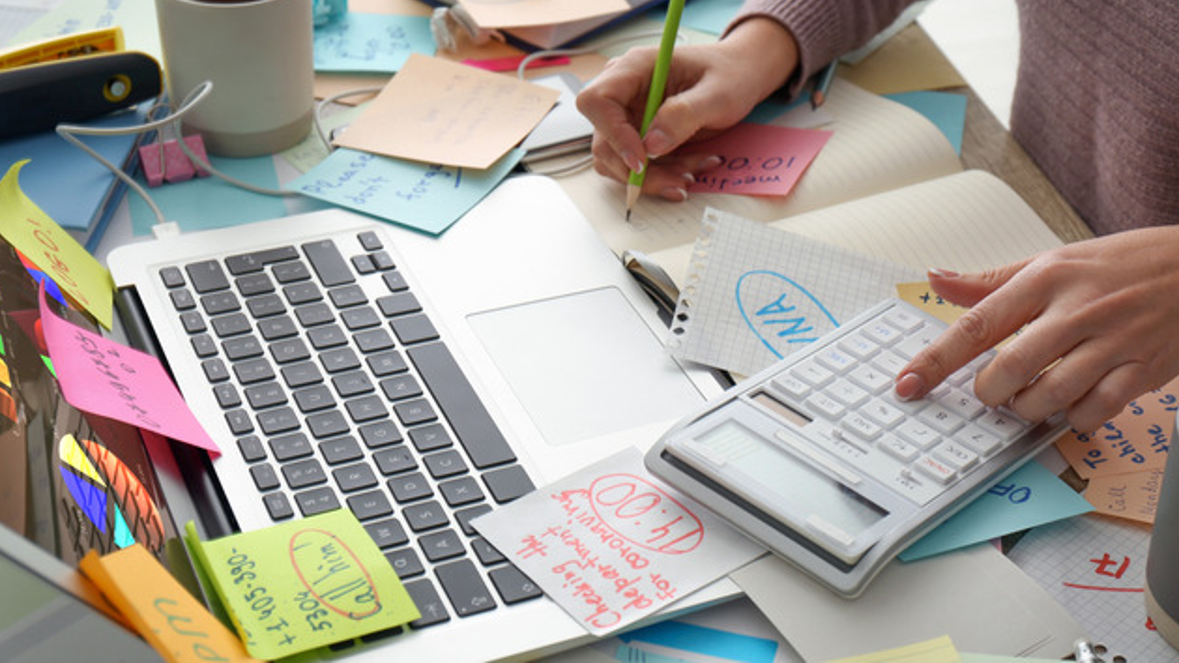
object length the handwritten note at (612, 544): 11 cm.
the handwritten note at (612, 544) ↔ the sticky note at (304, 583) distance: 12 cm.
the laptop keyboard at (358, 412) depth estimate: 82 cm.
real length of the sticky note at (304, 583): 8 cm.
